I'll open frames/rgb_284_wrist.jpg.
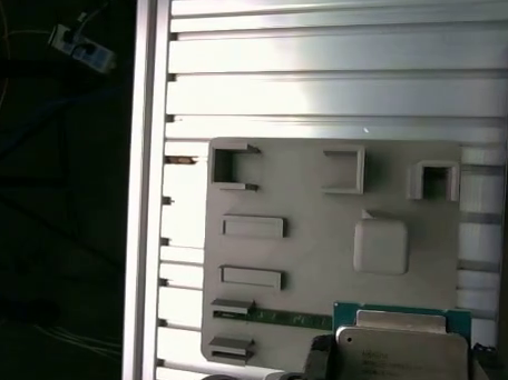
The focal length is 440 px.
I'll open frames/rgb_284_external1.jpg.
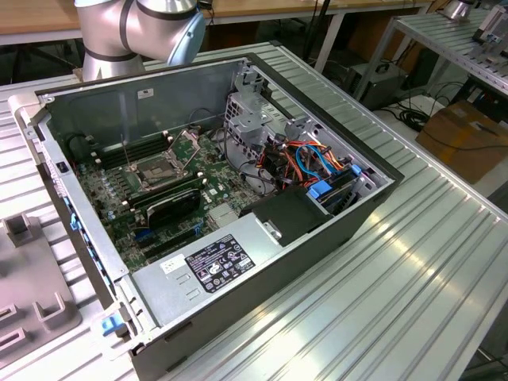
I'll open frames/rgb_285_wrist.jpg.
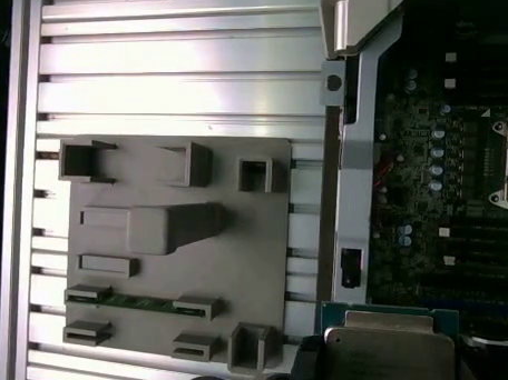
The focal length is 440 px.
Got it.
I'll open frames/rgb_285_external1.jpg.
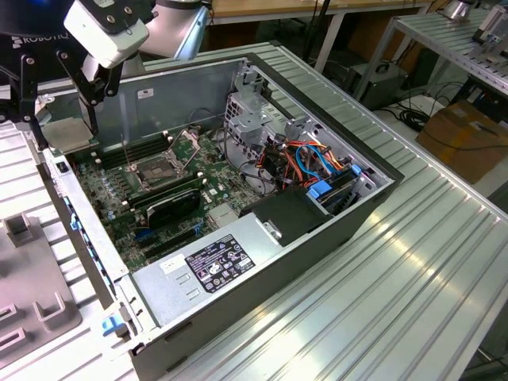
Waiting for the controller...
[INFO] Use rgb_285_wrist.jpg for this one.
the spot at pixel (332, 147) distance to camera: 0.368 metres
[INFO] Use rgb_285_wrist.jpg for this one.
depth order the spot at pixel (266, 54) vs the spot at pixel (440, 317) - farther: the spot at pixel (266, 54)
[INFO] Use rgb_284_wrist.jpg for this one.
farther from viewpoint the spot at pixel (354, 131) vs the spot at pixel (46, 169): the spot at pixel (46, 169)
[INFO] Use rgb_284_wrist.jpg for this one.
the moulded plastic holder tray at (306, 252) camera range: 0.389 metres
